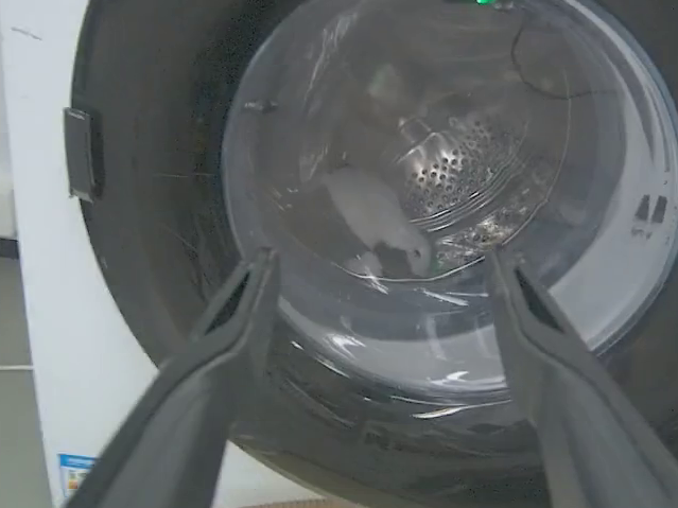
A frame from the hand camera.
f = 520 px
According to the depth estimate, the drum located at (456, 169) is 42 cm from the camera.
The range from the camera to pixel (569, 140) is 39 cm.
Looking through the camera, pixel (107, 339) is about 46 cm away.
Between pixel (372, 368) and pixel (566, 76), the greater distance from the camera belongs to pixel (372, 368).
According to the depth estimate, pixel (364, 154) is 42 cm from the camera.
